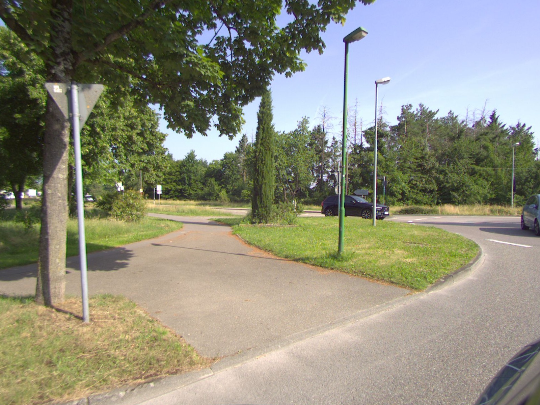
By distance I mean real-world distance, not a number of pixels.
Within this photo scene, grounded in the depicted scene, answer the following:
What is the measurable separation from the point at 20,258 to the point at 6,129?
31.3ft

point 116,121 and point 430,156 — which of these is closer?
point 116,121

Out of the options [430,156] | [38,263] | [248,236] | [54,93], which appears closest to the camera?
[54,93]

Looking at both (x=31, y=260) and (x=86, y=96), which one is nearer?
(x=86, y=96)

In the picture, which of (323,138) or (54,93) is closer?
(54,93)

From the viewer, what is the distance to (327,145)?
58.3 metres

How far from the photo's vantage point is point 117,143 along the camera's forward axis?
554 inches

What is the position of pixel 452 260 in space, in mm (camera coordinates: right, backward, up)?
(3810, -7315, -1155)

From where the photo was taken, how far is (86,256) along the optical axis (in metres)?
8.13

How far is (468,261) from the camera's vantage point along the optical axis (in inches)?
287

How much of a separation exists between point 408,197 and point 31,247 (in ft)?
158

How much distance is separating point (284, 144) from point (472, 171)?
27710 millimetres

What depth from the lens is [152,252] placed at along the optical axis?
892 centimetres

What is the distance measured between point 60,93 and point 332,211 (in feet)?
69.8

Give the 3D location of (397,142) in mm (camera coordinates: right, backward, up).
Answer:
(20418, -55323, 9301)

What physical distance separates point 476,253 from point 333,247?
3233 mm

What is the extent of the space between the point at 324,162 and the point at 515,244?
5097 cm

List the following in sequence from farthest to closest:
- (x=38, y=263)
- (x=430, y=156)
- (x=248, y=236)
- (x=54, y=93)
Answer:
(x=430, y=156) > (x=248, y=236) > (x=38, y=263) > (x=54, y=93)

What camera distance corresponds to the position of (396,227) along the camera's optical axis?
13.6 m

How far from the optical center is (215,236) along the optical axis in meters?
12.8

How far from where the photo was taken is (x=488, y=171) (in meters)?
47.1

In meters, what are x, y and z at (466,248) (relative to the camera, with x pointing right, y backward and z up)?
(4.86, -8.71, -1.10)

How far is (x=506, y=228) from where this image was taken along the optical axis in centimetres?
1530
